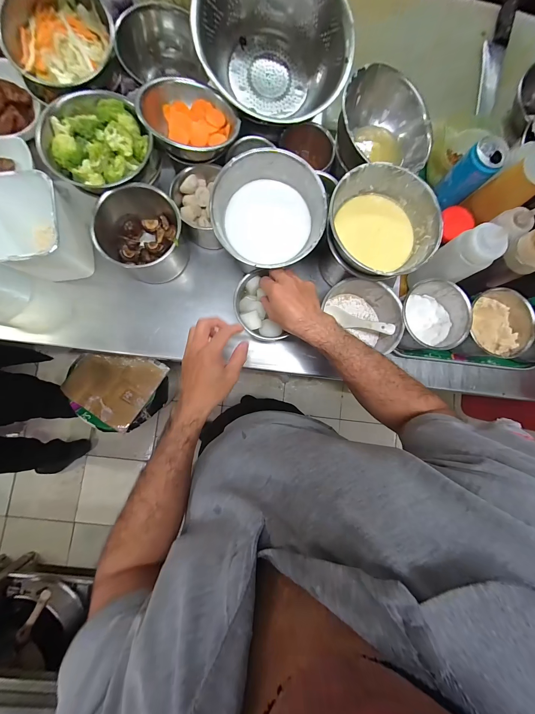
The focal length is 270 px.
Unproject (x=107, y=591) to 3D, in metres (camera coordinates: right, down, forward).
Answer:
(-0.167, 0.245, 0.278)

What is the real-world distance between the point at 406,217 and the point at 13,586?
1.70 metres

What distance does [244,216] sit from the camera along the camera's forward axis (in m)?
0.43

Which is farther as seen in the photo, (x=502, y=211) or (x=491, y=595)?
(x=502, y=211)

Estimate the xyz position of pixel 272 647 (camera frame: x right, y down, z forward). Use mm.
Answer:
(3, 163, 149)

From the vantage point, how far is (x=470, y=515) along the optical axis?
0.541 feet

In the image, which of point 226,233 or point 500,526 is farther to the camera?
point 226,233

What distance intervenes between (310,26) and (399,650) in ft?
2.63

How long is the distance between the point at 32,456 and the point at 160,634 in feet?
3.98

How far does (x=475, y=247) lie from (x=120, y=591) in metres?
0.62

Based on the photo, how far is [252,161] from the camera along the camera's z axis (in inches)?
15.87

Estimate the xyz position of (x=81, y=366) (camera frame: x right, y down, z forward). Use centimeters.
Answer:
(-67.2, 3.5, 96.2)

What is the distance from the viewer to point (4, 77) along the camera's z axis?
0.50 meters

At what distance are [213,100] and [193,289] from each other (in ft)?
1.01

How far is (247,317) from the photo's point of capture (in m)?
0.44

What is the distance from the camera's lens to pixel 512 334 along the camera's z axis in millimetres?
486

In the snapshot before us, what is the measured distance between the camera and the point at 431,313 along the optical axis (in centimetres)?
51.0

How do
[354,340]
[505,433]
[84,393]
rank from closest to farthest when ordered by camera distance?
[505,433] < [354,340] < [84,393]

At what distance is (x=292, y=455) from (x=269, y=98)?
25.48 inches

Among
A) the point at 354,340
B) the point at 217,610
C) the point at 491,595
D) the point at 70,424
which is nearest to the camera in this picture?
the point at 491,595

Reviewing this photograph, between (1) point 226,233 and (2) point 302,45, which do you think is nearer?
(1) point 226,233

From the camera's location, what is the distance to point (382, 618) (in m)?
0.13

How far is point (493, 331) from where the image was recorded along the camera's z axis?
50.1 cm
